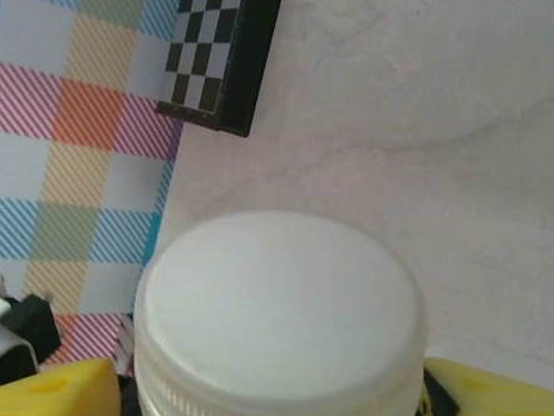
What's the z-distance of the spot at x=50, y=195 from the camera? 67.5 centimeters
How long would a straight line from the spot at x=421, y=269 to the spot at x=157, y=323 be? 33.1 centimeters
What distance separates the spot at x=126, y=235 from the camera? 76.0 centimeters
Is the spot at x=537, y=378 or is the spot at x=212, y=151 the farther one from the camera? The spot at x=212, y=151
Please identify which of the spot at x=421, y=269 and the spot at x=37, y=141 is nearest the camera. The spot at x=421, y=269
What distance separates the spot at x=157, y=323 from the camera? 7.2 centimeters
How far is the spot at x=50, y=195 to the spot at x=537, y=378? 61.2 centimeters
